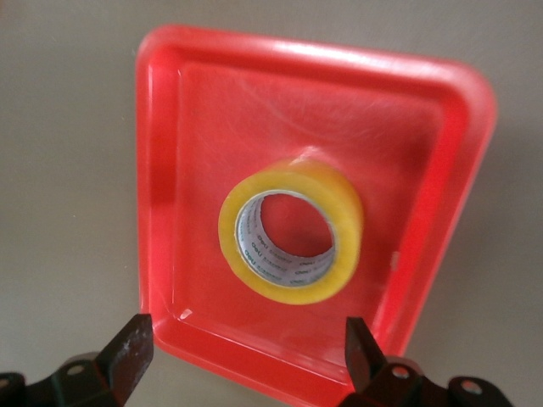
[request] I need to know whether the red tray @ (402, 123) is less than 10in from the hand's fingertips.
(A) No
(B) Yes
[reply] B
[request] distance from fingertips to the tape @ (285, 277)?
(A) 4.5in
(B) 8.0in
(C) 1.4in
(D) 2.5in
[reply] A
